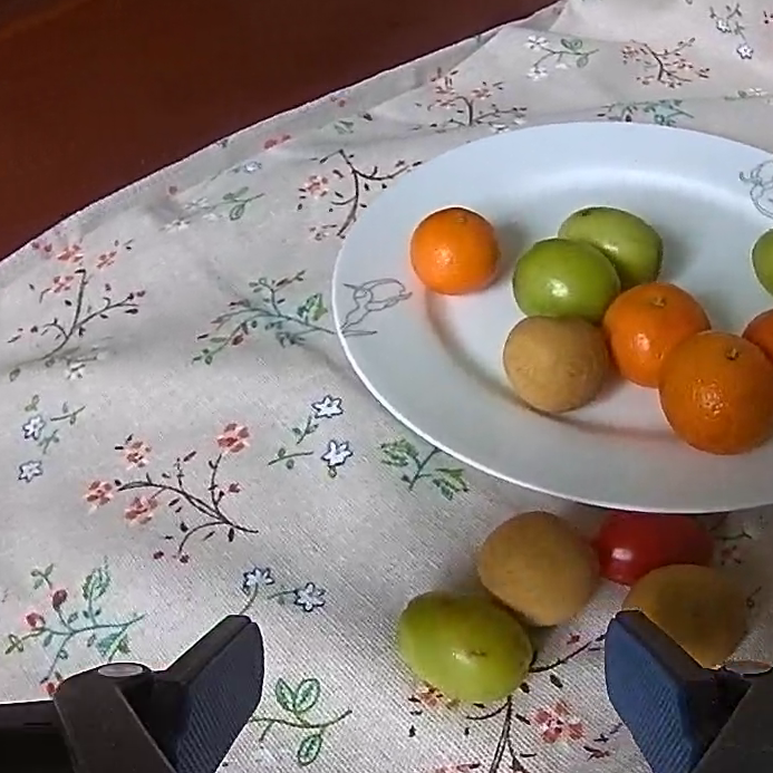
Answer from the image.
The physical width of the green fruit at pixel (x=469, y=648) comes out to 3.0 cm.
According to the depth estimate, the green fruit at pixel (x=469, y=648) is 17.7 cm from the camera.
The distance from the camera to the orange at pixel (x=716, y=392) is 20.4 cm.
